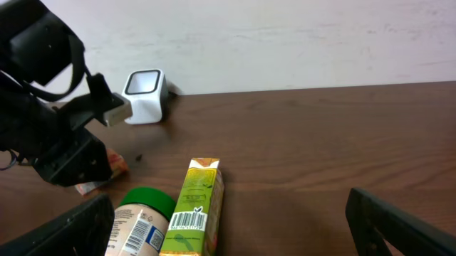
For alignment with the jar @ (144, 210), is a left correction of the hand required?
yes
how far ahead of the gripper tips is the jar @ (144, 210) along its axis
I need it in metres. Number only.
0.098
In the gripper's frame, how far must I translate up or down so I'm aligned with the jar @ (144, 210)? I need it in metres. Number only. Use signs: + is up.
-0.096
